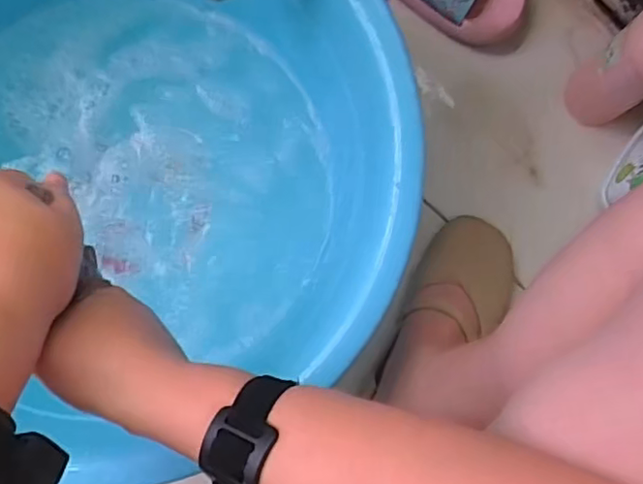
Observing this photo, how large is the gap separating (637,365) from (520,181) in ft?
1.319

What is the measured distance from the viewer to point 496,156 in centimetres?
63.6

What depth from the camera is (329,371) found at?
42.3cm

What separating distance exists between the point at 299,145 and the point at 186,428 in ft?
1.060

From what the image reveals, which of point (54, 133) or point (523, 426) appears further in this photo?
point (54, 133)

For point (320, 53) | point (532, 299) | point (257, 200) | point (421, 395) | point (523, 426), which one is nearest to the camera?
point (523, 426)

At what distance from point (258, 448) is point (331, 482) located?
4.0cm

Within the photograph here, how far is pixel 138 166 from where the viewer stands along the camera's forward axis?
56.2 centimetres

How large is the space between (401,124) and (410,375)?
198 mm

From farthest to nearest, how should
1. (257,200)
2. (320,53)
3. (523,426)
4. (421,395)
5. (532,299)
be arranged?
(257,200) > (320,53) > (421,395) > (532,299) > (523,426)

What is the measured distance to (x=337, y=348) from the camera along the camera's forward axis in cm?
42.8

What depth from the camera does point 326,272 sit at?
0.549 m

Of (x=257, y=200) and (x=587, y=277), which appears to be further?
(x=257, y=200)

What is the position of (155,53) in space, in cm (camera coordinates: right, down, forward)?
(-14.8, -16.8, 57.1)

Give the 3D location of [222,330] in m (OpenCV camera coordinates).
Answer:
(-0.088, 0.079, 0.549)

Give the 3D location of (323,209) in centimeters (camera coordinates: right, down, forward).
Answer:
(0.3, -2.9, 55.8)

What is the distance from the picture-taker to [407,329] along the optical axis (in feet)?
1.736

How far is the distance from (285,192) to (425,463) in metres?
0.353

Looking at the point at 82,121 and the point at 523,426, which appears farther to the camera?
the point at 82,121

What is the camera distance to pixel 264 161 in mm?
568

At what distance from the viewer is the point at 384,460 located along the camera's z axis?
0.258 meters

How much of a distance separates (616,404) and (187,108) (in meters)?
0.450

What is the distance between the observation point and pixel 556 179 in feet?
1.940
